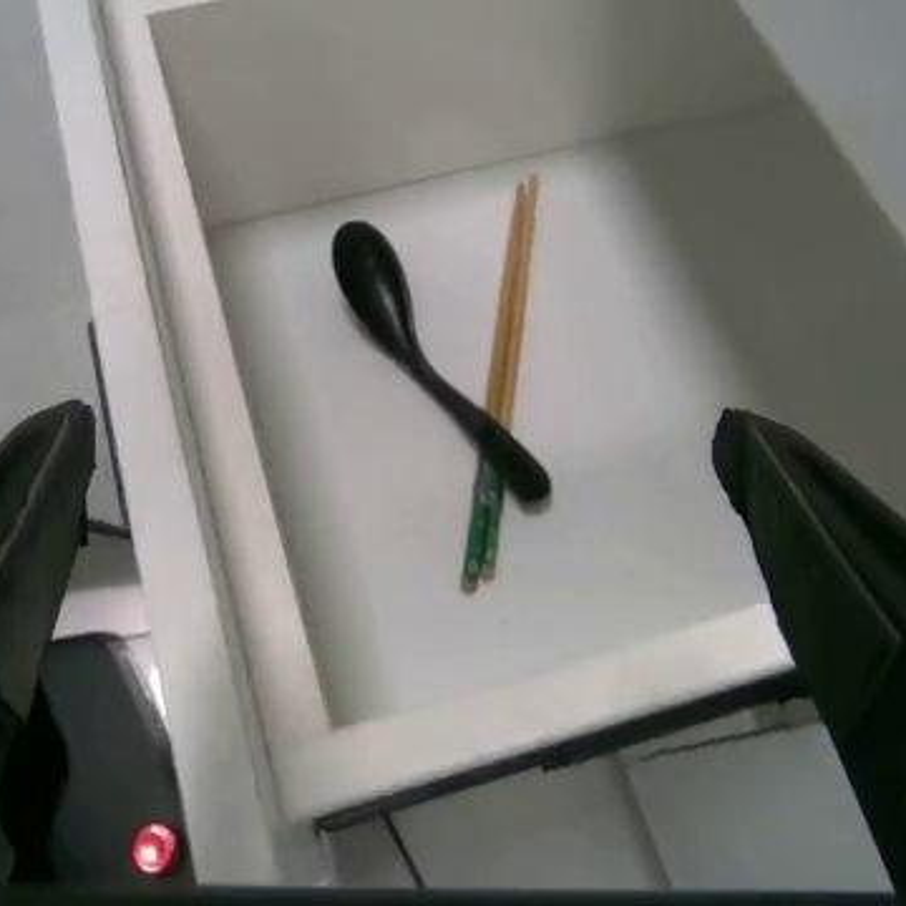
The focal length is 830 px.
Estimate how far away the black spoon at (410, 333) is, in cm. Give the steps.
Physical size: about 16.7 cm
Endpoints: (339, 230), (526, 502)
Apparent size = sqrt((526 - 339)^2 + (502 - 230)^2) = 330 px
Distance = focal length * physical size / apparent size = 830 * 16.7 / 330 = 42.0 cm
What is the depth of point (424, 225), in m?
0.452
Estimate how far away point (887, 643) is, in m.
0.086
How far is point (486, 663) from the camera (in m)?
0.359
